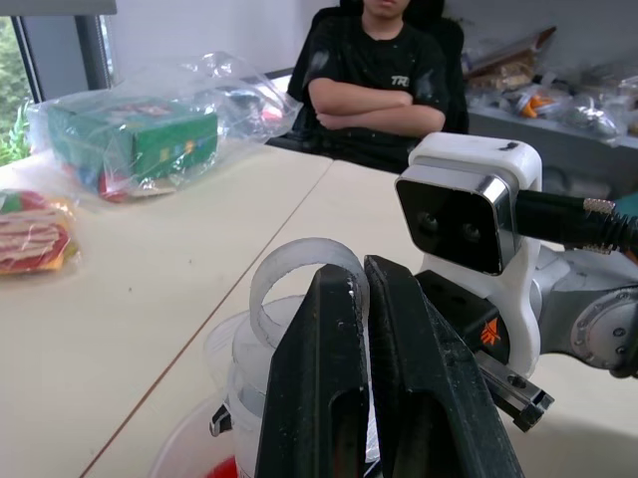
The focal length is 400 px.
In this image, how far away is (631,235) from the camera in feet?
0.367

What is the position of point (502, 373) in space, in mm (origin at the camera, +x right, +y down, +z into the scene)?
(61, 45, 131)

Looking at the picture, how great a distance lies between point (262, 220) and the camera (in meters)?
0.481

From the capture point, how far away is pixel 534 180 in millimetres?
128

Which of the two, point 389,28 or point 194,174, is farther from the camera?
point 389,28

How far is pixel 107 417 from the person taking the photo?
0.817 feet

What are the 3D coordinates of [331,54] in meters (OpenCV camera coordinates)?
(0.033, -0.520, 1.085)

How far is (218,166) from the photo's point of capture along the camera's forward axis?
23.04 inches

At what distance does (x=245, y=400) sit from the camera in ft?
0.350

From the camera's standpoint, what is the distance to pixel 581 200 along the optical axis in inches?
4.66

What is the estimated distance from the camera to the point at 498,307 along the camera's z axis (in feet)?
0.505

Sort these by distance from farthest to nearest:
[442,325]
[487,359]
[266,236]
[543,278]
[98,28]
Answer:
[98,28], [266,236], [543,278], [487,359], [442,325]

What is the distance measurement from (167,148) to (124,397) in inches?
12.50

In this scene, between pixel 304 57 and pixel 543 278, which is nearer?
pixel 543 278

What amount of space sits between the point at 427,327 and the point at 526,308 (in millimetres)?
104

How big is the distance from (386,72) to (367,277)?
111.9 centimetres
